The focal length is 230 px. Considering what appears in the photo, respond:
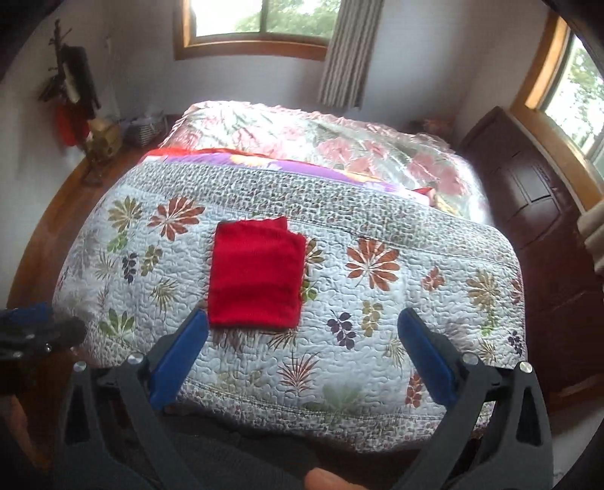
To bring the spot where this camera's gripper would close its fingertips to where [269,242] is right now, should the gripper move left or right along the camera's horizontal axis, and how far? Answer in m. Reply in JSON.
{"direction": "left", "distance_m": 0.081}

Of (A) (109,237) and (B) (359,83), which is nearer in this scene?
(A) (109,237)

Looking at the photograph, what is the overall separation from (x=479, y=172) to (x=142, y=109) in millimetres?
3176

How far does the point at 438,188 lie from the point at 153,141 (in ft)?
8.571

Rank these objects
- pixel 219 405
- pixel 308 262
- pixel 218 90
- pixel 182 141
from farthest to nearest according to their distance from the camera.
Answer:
1. pixel 218 90
2. pixel 182 141
3. pixel 308 262
4. pixel 219 405

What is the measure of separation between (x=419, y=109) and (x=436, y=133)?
0.862ft

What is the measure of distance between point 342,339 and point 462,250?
1.480ft

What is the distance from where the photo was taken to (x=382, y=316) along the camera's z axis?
50.9 cm

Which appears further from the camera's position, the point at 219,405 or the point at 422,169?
the point at 422,169

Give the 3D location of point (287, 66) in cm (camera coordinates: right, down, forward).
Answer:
(-12.7, -148.7, 146.8)

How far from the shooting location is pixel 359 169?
1.079m

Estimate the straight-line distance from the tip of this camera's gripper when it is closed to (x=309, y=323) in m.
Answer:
0.381

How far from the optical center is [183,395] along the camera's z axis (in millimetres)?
387

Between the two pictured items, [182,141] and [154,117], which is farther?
[154,117]

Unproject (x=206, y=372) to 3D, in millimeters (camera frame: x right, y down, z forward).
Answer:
(-212, 273, 420)

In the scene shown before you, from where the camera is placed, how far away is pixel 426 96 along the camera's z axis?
1.378 m

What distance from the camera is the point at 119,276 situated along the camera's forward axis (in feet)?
1.562

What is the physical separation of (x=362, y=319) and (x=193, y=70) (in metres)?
2.369

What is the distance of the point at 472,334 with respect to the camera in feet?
1.536

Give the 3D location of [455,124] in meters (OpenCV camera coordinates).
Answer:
(1.281, -1.036, 1.435)

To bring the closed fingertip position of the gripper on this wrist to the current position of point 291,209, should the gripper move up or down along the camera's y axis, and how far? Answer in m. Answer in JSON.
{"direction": "up", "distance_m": 0.137}

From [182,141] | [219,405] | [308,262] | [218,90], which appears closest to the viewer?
[219,405]

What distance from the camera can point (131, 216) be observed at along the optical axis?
57.4 cm

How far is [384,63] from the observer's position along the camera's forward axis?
1.228 m

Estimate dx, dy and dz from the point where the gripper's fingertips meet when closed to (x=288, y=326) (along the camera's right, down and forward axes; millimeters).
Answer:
(-32, 132, 345)

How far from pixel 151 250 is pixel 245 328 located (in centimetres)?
33.0

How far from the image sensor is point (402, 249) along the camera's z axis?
0.598m
